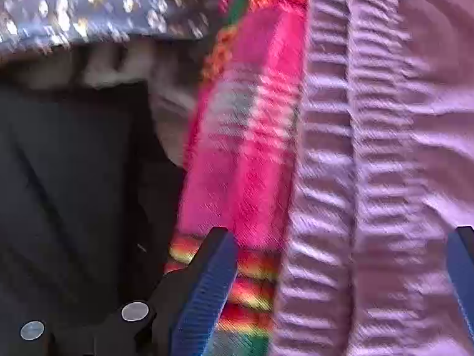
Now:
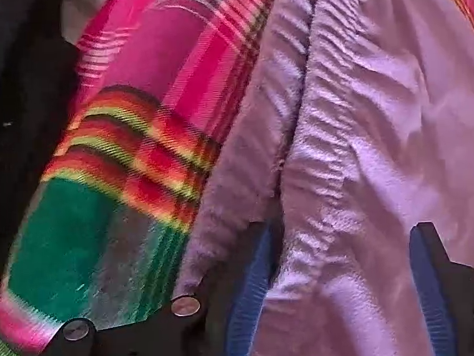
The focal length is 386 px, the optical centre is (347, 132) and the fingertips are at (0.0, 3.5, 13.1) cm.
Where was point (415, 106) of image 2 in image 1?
out of view
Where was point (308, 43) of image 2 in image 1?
[350, 122]
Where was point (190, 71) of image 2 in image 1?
[238, 201]
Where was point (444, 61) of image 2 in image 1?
out of view
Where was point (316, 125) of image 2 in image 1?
[378, 202]
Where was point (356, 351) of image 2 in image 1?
out of view
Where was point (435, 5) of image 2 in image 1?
out of view
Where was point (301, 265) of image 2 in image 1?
[386, 338]
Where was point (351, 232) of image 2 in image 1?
[443, 292]
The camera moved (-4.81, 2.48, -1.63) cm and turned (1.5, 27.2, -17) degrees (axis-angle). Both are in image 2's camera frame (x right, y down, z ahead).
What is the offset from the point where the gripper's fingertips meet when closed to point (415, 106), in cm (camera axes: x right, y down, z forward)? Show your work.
Same point in image 1: out of view, so can't triangulate
Depth by eye ≈ 19.8 cm
Right of the camera = (x − centre x) × depth / focal length = (415 − 347) × 19.8 / 386 = 3.5 cm
Down from the camera = (y − centre y) × depth / focal length = (106 − 132) × 19.8 / 386 = -1.3 cm
Offset = (right, down, depth) − fingertips = (3.5, -1.3, 19.8) − (0.0, 3.5, 13.1) = (3.5, -4.8, 6.7) cm
Is that point where the fingertips would close? no
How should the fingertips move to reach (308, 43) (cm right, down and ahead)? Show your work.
Same point in image 1: (350, 122)
Lens distortion: small
Without the rotation = (350, 122) rotated by (-1.5, -27.2, 17) degrees = (157, 103)
Parallax in x = 157 − 308 = -151 px
Pixels from centre = 157 − 347 = -190 px
Depth = (focal length × move right − pixels from centre × move ahead) / parallax = (386 × (-4.81) − (-190) × (-1.63)) / (-151) = (-1856.66 − 309.7) / (-151) = -2166.36 / (-151) = 14.3 cm
Right of the camera = (x − centre x) × depth / focal length = (308 − 347) × 14.3 / 386 = -1.4 cm
Down from the camera = (y − centre y) × depth / focal length = (43 − 132) × 14.3 / 386 = -3.3 cm
Offset = (right, down, depth) − fingertips = (-1.4, -3.3, 14.3) − (0.0, 3.5, 13.1) = (-1.4, -6.8, 1.2) cm
Is that point where the fingertips would close? no
